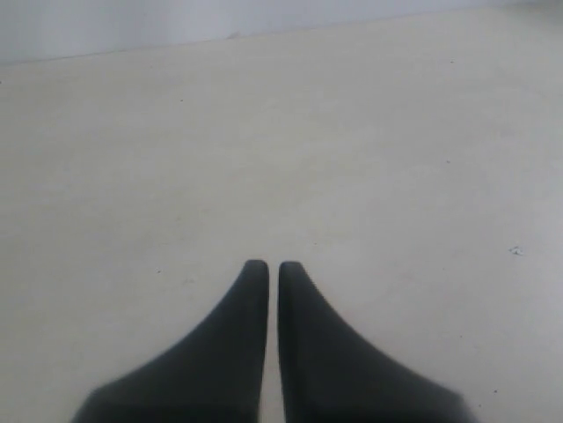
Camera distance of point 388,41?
The depth is 0.727 metres.
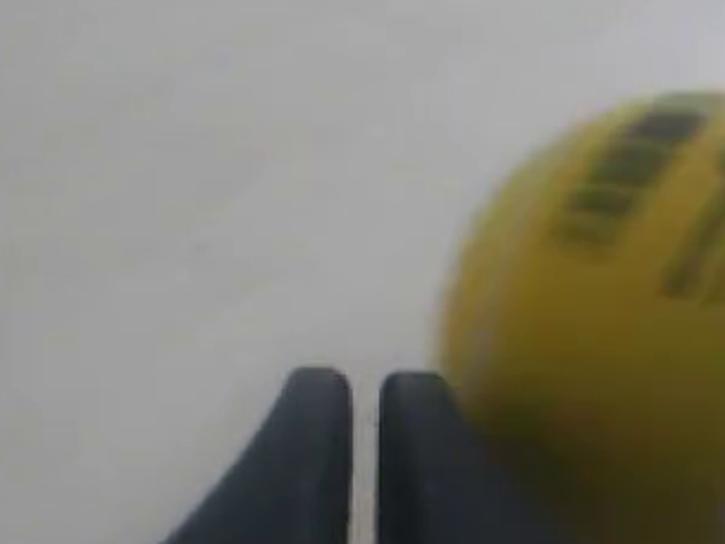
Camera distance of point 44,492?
The depth is 0.407 metres.
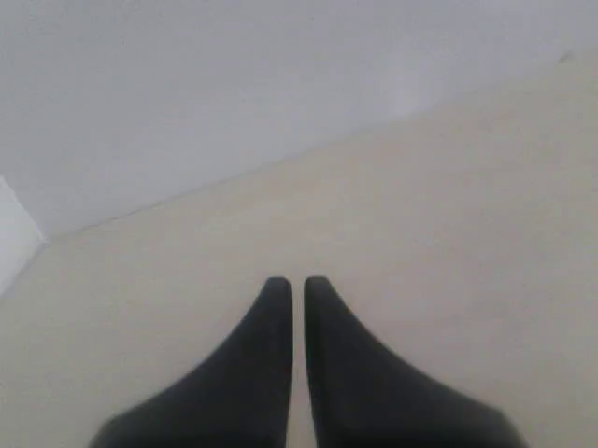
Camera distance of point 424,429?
The depth is 0.053 metres.
